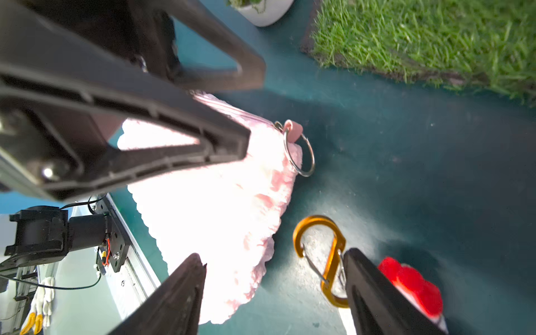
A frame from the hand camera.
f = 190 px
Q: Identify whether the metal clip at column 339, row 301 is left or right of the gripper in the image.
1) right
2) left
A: 1
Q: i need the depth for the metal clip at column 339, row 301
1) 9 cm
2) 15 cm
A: 2
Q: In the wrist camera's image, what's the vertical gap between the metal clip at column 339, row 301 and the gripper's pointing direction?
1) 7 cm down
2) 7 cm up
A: 1
